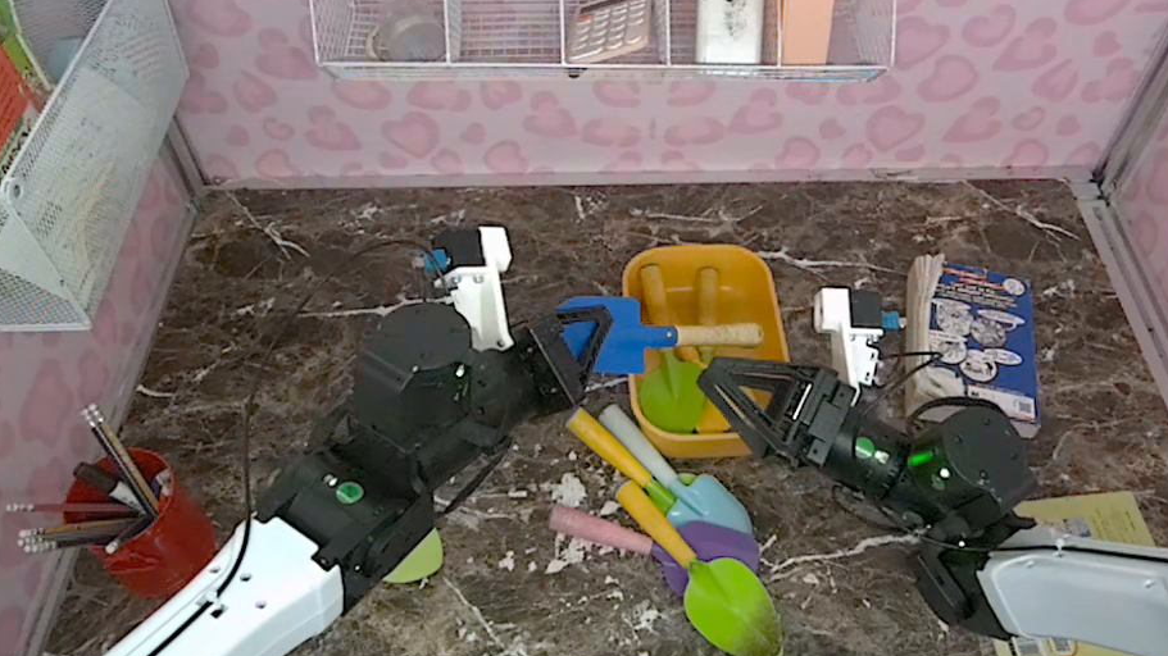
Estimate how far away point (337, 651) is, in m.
0.864
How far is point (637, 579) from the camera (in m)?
0.905
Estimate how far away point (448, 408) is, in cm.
57.3
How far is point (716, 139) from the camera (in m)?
1.235
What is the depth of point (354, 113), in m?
1.203
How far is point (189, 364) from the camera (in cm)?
106.7
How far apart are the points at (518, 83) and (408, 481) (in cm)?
68.7
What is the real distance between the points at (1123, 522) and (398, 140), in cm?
92.3
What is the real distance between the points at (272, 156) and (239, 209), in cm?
8.4
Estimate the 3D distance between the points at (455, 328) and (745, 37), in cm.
51.5
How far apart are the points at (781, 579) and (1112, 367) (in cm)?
45.9
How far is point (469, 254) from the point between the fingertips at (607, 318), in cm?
12.5
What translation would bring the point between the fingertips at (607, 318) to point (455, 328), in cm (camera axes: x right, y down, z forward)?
-9.1, -0.4, -16.7
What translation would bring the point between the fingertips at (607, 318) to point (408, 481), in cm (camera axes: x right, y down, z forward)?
-11.9, 8.7, -16.6
